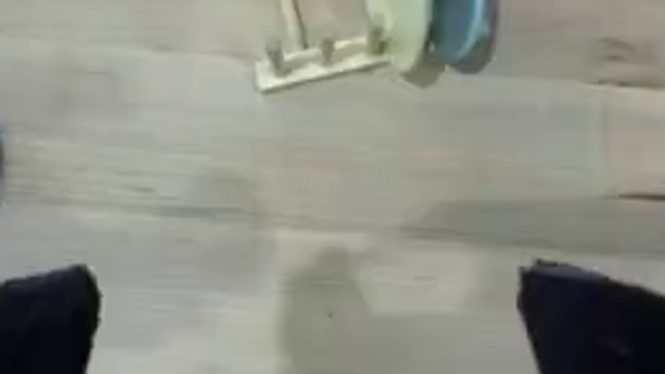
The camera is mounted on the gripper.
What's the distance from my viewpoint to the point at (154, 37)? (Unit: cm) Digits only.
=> 51.5
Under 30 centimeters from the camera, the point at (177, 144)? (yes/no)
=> no
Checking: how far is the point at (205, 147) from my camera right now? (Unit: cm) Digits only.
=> 51.0
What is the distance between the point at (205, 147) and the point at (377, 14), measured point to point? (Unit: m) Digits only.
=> 0.116
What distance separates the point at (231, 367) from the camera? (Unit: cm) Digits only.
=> 50.1
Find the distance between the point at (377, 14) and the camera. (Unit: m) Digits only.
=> 0.489
